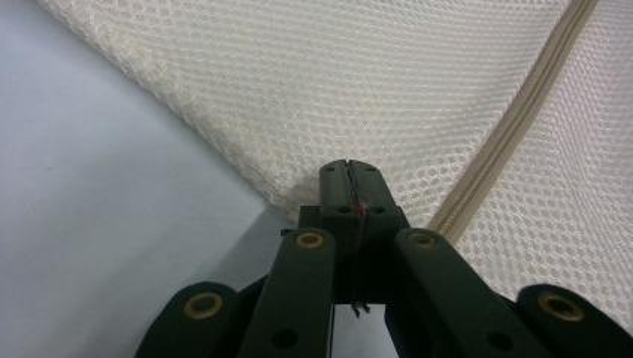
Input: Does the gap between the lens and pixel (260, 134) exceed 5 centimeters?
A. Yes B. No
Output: A. Yes
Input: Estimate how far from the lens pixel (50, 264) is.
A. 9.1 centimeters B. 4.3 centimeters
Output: A. 9.1 centimeters
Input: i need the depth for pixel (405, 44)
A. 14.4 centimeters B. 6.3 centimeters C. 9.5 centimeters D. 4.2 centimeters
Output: A. 14.4 centimeters
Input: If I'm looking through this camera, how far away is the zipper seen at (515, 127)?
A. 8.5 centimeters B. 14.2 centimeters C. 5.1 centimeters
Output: B. 14.2 centimeters
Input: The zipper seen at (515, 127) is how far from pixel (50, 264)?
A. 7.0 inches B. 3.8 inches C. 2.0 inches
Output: A. 7.0 inches
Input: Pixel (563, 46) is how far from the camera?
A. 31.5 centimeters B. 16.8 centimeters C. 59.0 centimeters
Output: B. 16.8 centimeters
